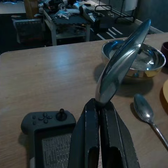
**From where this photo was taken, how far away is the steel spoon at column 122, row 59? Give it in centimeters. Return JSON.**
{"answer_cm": 8.0}

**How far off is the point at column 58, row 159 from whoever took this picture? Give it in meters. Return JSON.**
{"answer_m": 0.199}

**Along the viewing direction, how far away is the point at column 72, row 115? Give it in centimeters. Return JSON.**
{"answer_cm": 25.8}

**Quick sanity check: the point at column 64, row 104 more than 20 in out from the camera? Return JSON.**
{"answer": false}

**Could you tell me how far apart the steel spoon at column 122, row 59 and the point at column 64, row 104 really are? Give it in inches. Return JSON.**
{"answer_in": 9.9}

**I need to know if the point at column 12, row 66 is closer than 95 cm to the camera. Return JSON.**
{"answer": true}

